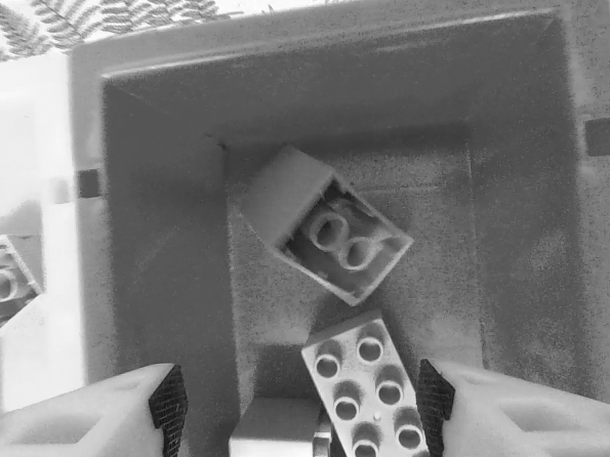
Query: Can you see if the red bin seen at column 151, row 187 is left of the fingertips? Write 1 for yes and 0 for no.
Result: 1
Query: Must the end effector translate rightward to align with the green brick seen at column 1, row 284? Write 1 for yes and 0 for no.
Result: 0
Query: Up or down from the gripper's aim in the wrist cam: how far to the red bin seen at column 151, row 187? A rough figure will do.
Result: Jog 3 centimeters up.
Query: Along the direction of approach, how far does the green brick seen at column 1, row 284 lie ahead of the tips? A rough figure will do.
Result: 7 centimeters.
